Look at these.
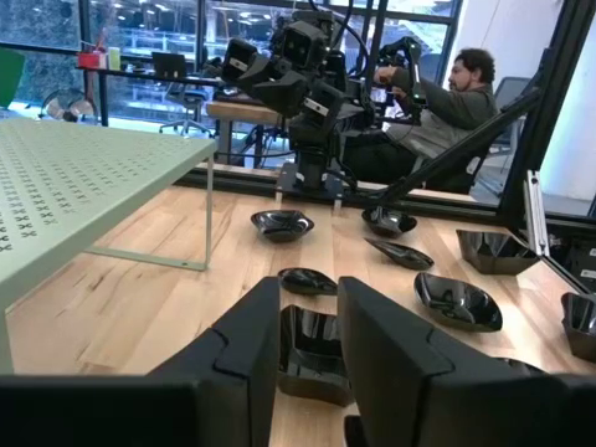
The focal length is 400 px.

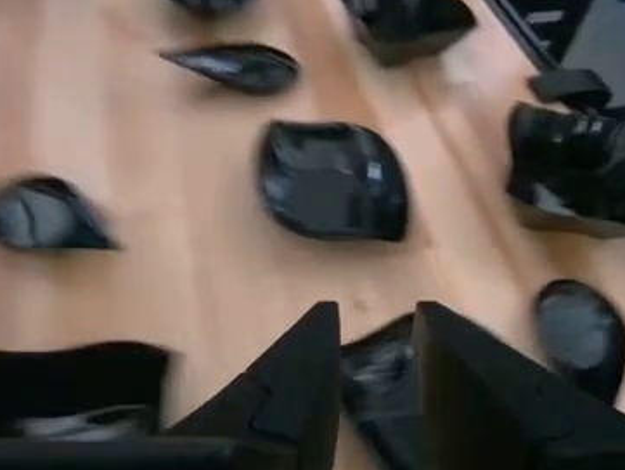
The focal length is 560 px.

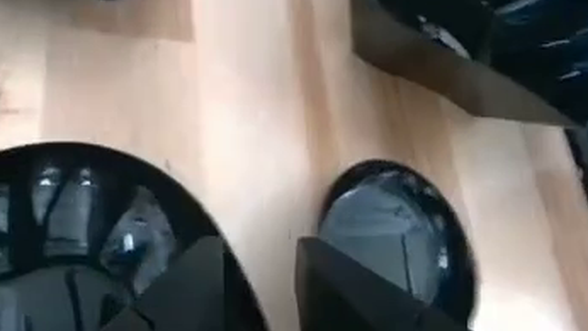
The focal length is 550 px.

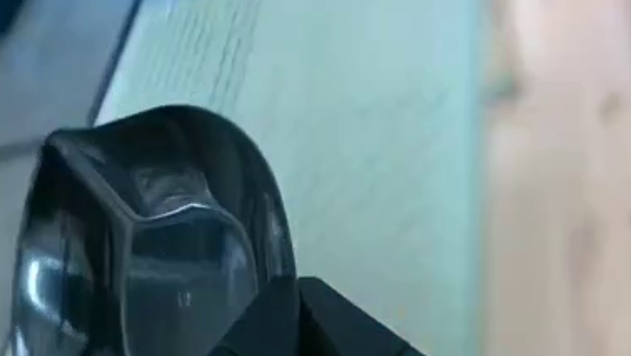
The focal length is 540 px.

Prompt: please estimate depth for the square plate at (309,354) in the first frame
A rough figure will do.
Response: Around 347 mm.

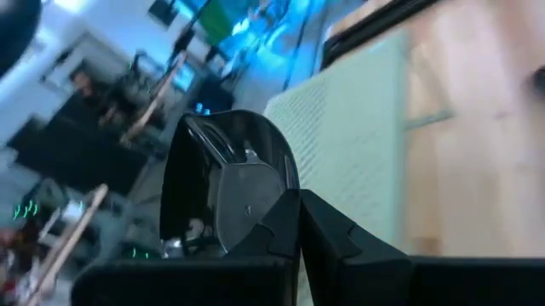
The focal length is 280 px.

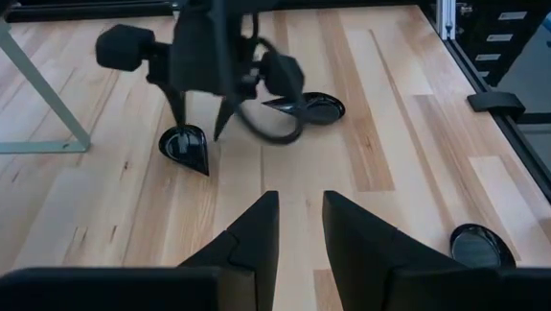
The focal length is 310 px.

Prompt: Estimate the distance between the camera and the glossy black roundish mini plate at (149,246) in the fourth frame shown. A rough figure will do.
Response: Maybe 141 mm.

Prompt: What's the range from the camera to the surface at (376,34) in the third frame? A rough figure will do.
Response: 175 mm from the camera.

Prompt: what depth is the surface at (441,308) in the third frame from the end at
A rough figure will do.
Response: Roughly 341 mm.

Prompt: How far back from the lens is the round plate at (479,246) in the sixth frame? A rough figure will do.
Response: About 262 mm from the camera.

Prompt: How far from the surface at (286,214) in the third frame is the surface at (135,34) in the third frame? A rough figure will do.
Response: Looks like 69 mm.

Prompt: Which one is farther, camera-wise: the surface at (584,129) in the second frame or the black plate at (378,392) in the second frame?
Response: The farther one is the surface at (584,129) in the second frame.

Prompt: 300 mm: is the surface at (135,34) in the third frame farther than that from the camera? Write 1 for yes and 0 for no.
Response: 0

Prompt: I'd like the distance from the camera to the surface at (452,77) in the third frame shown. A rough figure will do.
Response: Around 182 mm.

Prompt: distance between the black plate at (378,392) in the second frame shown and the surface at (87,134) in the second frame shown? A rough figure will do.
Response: Around 246 mm, point to point.

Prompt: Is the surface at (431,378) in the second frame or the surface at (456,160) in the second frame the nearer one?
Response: The surface at (431,378) in the second frame is in front.

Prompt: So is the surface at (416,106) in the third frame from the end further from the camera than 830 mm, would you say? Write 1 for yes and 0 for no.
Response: 0

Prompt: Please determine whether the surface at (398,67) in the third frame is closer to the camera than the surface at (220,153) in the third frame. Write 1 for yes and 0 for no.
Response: 0

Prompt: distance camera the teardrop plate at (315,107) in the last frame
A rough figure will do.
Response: Estimated at 367 mm.

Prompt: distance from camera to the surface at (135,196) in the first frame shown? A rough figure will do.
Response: 251 mm or so.

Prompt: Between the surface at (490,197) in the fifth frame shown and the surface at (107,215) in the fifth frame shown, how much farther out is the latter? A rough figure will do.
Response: By about 2488 mm.

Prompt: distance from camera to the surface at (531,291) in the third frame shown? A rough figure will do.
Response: Close to 186 mm.

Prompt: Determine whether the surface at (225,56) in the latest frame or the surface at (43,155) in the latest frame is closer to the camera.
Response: It looks like the surface at (225,56) in the latest frame is nearer.

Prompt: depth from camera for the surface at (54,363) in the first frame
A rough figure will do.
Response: The surface at (54,363) in the first frame sits about 304 mm away.

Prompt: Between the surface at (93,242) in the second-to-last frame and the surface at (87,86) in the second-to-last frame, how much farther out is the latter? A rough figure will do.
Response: Approximately 939 mm.

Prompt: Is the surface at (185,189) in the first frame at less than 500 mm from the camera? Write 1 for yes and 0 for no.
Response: 0

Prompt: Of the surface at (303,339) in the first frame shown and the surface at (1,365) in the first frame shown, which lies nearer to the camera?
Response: The surface at (1,365) in the first frame shown, by the look of it.

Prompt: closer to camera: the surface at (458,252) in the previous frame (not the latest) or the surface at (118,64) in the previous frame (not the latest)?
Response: The surface at (458,252) in the previous frame (not the latest) is nearer the lens.

